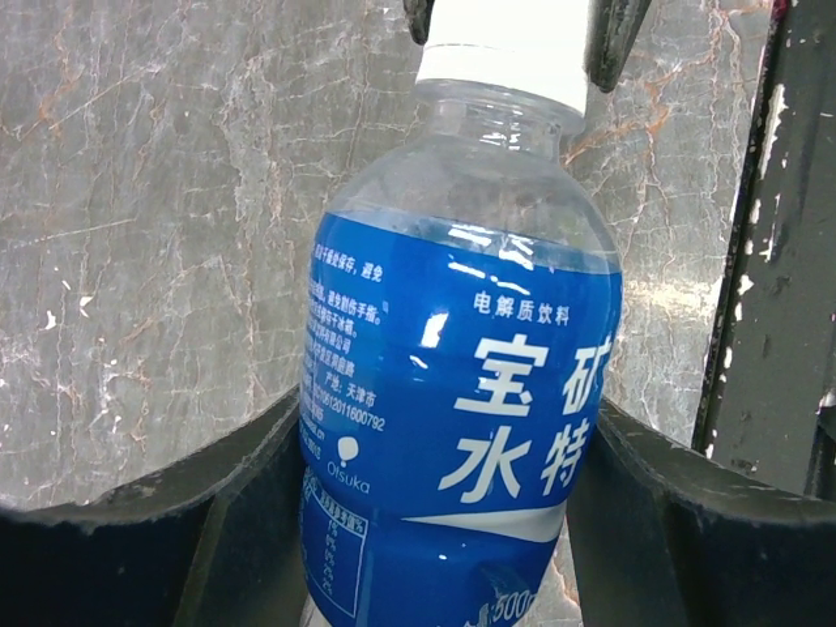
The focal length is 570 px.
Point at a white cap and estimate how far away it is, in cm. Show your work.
Location: (510, 45)
Endpoints: (430, 27), (584, 57)
Apparent size = √((584 - 430)² + (57 - 27)²) = 157 px
True size ≈ 2.6 cm
Distance = focal length × true size / apparent size = 570 × 2.6 / 157 = 9.4 cm
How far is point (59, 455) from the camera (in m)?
0.308
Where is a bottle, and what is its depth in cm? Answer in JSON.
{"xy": [464, 284], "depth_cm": 7.9}
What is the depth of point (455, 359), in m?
0.080
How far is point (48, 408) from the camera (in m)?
0.314
